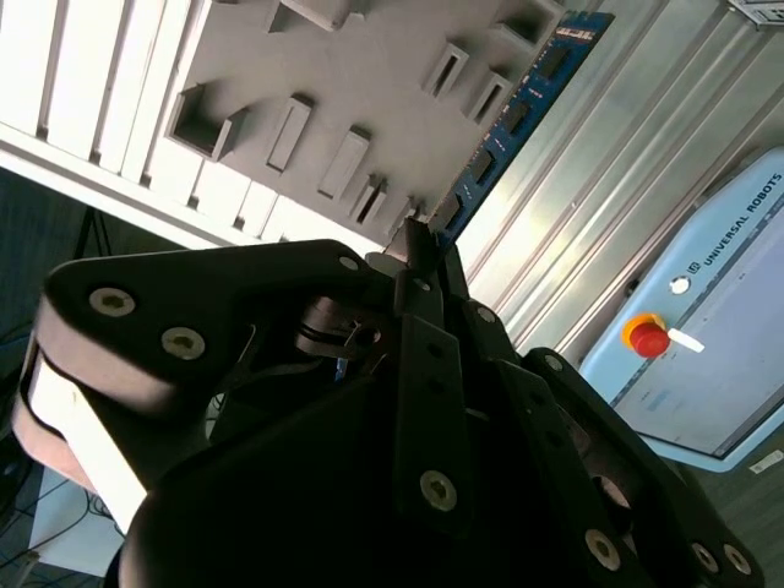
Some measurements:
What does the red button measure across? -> Approx. 2.9 centimeters.
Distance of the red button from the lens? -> Approx. 39.6 centimeters.
